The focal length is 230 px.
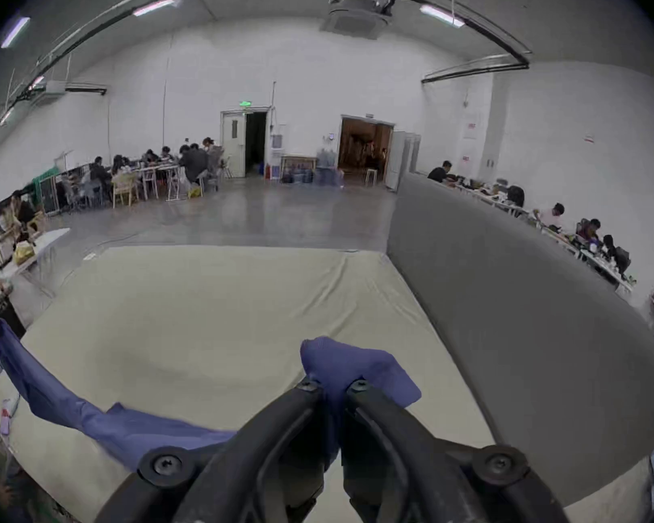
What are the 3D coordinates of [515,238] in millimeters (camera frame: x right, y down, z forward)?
(491, -66, 467)

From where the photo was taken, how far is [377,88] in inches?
211.93

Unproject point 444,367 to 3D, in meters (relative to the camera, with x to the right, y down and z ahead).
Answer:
(0.401, 0.356, 0.659)

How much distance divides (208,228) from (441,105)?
24.965 feet

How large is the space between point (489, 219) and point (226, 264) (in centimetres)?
114.7

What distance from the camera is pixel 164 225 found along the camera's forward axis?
2.816m

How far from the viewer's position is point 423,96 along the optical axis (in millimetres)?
5564

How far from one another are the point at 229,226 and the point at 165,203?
223.9 cm

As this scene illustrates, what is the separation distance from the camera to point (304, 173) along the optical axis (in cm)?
586.2

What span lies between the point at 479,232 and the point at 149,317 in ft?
3.986

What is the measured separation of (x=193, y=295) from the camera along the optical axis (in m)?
0.870

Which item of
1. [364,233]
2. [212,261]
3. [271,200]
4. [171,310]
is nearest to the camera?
[171,310]

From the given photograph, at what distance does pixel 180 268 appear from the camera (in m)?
1.042

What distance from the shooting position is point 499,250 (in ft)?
1.701

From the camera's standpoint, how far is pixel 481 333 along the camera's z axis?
1.835 ft

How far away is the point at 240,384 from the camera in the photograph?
0.561 meters

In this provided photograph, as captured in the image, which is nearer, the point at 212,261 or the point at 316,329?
the point at 316,329

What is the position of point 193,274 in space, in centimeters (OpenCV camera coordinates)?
(-65.7, 5.9, 100.2)

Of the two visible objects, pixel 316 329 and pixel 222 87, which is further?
pixel 222 87

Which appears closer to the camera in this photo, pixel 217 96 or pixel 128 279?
pixel 128 279

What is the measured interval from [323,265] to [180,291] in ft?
2.337

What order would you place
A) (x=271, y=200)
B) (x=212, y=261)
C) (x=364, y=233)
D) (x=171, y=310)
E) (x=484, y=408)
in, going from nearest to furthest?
1. (x=484, y=408)
2. (x=171, y=310)
3. (x=212, y=261)
4. (x=364, y=233)
5. (x=271, y=200)

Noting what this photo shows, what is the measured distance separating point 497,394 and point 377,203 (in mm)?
4656
